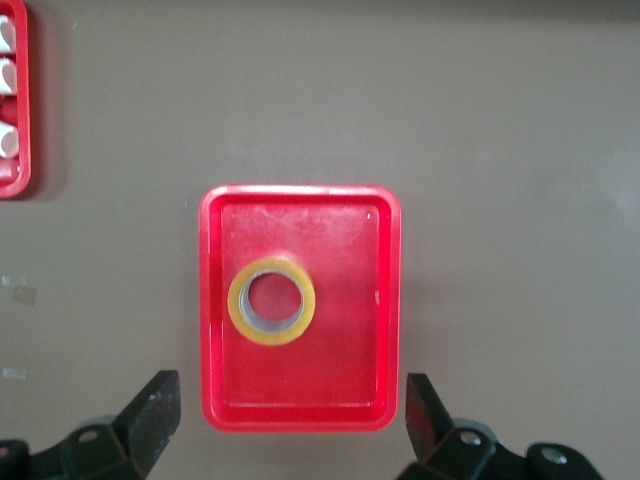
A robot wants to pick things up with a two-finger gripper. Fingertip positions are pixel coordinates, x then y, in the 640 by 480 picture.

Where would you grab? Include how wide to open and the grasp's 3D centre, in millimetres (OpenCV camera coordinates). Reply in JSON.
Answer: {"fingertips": [[230, 274], [258, 289]], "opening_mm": 42, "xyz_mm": [-104, 54, 518]}

